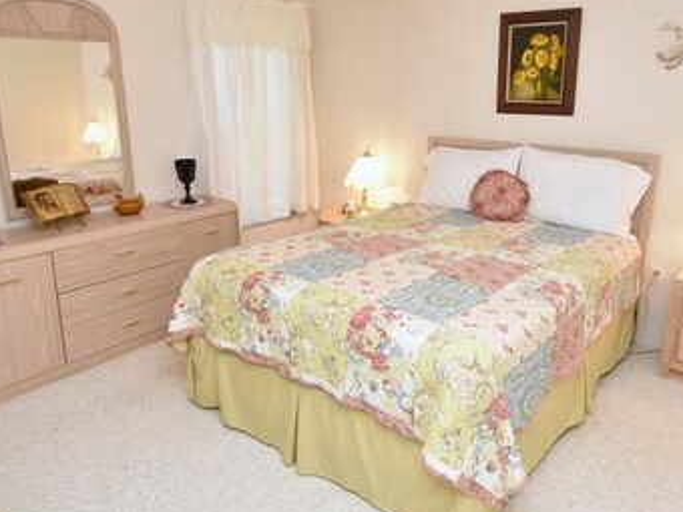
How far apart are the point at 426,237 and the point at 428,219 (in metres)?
0.38

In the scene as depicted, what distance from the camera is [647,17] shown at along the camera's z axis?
2.89m

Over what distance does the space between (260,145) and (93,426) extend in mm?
2215

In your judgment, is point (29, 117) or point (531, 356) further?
point (29, 117)

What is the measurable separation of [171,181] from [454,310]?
2463 mm

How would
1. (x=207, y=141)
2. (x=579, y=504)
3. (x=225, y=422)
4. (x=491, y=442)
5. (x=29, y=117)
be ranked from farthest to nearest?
(x=207, y=141), (x=29, y=117), (x=225, y=422), (x=579, y=504), (x=491, y=442)

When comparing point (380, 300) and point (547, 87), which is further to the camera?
point (547, 87)

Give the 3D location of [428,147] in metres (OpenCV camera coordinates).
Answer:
(0.63, -0.77, 3.94)

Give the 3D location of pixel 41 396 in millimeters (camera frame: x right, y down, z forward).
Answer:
(-1463, 684, 2936)

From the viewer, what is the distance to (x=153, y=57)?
3.54 metres

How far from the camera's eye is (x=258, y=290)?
2325 mm

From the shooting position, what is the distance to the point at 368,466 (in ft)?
6.92

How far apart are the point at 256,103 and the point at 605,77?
7.59 ft

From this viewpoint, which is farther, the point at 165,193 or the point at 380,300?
the point at 165,193

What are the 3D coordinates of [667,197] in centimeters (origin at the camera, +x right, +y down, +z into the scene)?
(183, -33, 304)

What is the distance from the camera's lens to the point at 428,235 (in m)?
2.96

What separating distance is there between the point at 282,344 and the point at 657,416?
1.78 m

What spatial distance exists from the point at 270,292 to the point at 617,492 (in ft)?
5.03

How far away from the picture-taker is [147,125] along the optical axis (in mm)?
3609

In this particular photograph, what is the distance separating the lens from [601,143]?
10.5ft

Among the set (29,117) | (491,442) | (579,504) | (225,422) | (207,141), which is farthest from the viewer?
(207,141)

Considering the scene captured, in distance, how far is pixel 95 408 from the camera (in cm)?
282

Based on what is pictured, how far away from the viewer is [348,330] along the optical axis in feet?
6.63
